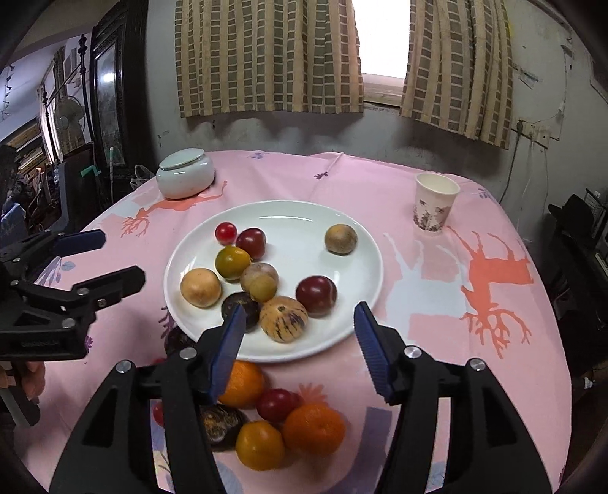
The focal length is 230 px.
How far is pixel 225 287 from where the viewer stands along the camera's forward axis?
264 mm

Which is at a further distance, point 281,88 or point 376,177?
point 281,88

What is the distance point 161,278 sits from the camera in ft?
0.924

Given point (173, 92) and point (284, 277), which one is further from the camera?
point (173, 92)

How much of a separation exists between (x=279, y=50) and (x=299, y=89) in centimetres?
23.4

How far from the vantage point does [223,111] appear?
94.1 cm

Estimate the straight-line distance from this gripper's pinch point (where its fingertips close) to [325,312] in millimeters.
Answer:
93

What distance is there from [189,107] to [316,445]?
53.02 inches

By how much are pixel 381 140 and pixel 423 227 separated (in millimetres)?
712

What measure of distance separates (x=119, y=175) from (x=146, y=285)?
57.35 inches

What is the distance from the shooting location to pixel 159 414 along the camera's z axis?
13.1 centimetres

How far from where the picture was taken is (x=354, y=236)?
0.956 feet

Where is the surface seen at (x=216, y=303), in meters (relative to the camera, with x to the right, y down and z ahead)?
(-0.095, 0.061, 0.245)

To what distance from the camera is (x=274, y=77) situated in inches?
29.88

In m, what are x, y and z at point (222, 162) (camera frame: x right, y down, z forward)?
(-0.210, -0.228, 0.571)

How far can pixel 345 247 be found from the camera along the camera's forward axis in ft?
0.952

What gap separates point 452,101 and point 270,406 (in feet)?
3.017

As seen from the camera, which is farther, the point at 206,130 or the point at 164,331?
the point at 206,130

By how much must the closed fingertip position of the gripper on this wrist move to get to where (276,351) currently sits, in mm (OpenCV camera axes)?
(-23, 54, 62)

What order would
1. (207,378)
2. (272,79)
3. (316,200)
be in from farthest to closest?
(272,79) > (316,200) > (207,378)

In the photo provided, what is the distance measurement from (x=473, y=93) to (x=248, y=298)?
0.883 meters

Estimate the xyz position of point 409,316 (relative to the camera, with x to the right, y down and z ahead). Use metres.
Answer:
(0.117, 0.074, 0.227)

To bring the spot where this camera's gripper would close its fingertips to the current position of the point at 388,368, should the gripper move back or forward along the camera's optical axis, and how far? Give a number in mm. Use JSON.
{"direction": "back", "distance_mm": 58}

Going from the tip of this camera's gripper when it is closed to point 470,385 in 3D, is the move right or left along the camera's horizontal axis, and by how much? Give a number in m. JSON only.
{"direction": "right", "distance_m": 0.055}

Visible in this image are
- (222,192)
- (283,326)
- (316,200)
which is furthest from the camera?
(222,192)

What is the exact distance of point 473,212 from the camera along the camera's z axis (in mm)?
372

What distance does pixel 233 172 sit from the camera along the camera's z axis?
0.515m
